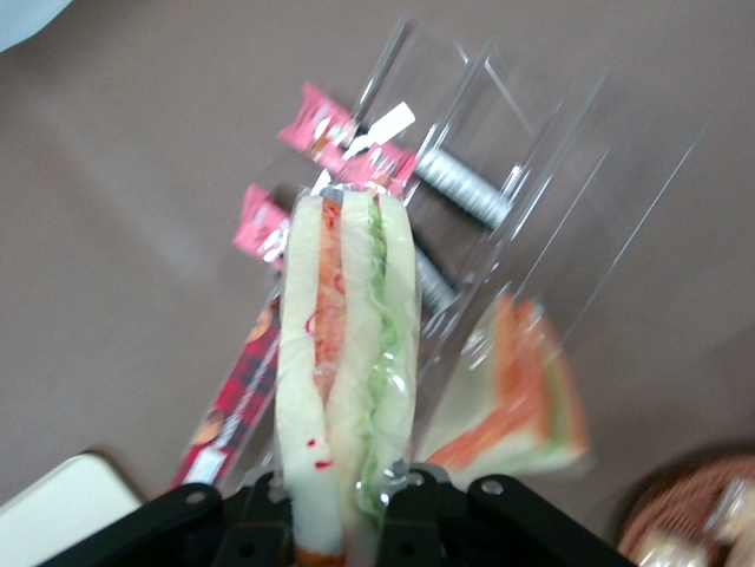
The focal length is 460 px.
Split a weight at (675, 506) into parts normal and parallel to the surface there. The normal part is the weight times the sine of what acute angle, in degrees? ~81°.
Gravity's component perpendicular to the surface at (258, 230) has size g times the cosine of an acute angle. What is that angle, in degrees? ~2°.
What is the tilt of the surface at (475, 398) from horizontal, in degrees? ~87°.
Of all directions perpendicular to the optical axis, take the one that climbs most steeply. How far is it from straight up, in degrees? ~79°.
